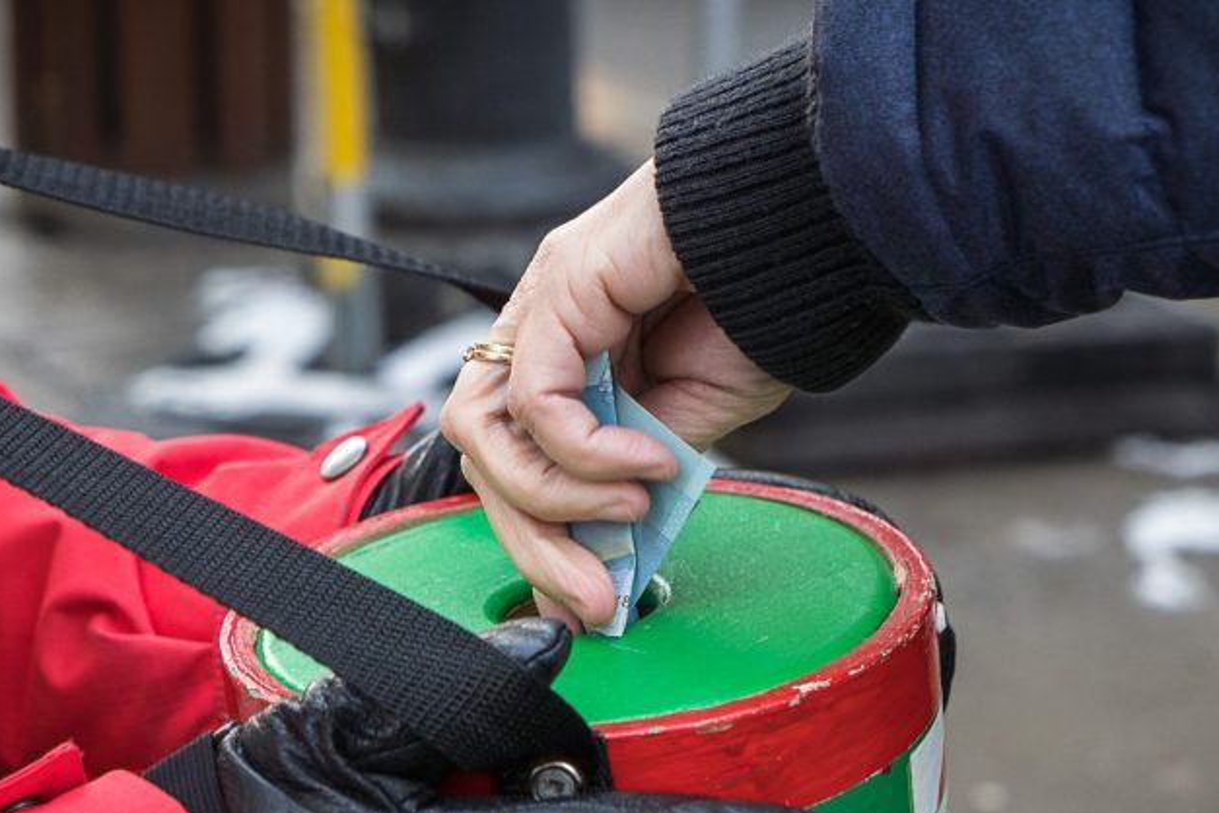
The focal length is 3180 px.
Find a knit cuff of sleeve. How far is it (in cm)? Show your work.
Pixel: (770, 228)
Edge pixels: (708, 84), (840, 384)
Size in pixels = √((840 - 708)² + (384 - 84)²) = 328 px
True size ≈ 9.9 cm
Depth = focal length × true size / size in pixels = 3180 × 9.9 / 328 = 96.0 cm
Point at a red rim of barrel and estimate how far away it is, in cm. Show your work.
Pixel: (741, 730)
Edge pixels: (222, 654), (940, 701)
Size in pixels = √((940 - 222)² + (701 - 654)²) = 720 px
True size ≈ 21.0 cm
Depth = focal length × true size / size in pixels = 3180 × 21.0 / 720 = 92.8 cm
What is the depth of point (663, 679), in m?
0.953
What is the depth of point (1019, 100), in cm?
88.8
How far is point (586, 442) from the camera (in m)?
0.974
